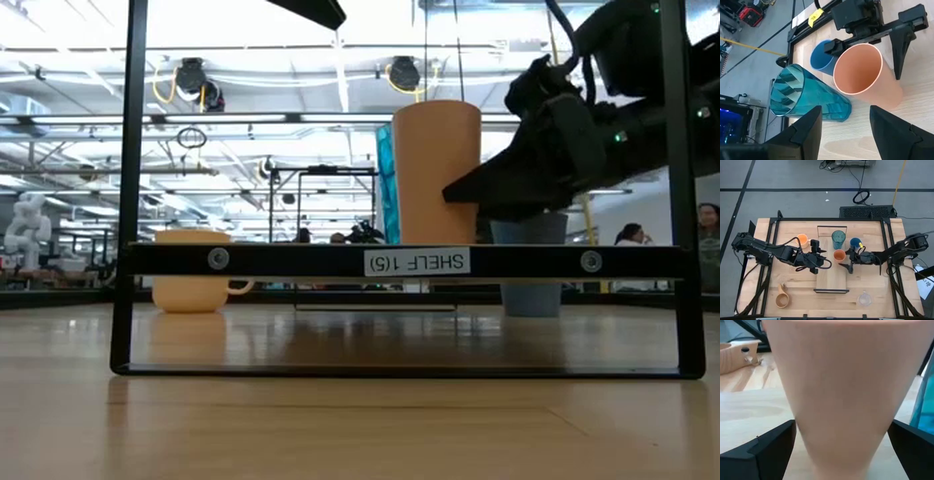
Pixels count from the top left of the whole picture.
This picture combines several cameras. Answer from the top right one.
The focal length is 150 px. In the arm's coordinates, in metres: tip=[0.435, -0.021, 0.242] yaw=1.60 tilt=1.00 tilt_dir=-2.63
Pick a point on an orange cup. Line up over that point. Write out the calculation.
Orange cup: pixel (862, 75)
Spot straight below the gripper: (909, 143)
Offset right in the image ~ -0.033 m
Offset up in the image ~ 0.101 m
Image right, in the arm's axes = (cos(yaw), sin(yaw)) = (cos(1.60), sin(1.60)) = (-0.029, 1.000)
Image up, in the arm's axes = (-sin(yaw), cos(yaw)) = (-1.000, -0.029)
Move = offset right * image right + offset up * image up = -0.033 * (-0.029, 1.000) + 0.101 * (-1.000, -0.029) = (-0.100, -0.036) m
New position = tip + move = (0.435, -0.021) + (-0.100, -0.036) = (0.335, -0.057) m
Length of the move = sqrt((-0.100)**2 + (-0.036)**2) = 0.106 m
Lined up to begin with (within 0.02 m)? 0.106 >= 0.02, so no
